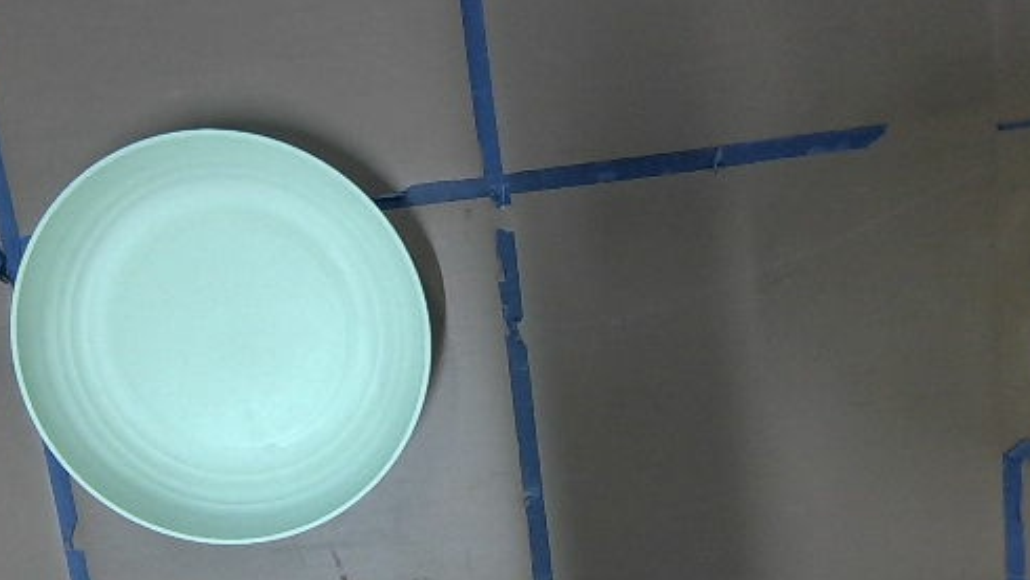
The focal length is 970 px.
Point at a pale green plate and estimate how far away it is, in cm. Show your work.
Location: (219, 364)
Opposite edges: (68, 185), (371, 489)
Apparent size = sqrt((371 - 68)**2 + (489 - 185)**2) = 429 px
Actual size ~ 19.9 cm
Depth = focal length * actual size / apparent size = 970 * 19.9 / 429 = 45.0 cm
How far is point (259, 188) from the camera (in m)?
0.465
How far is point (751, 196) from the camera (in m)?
0.468
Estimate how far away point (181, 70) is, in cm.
46.4
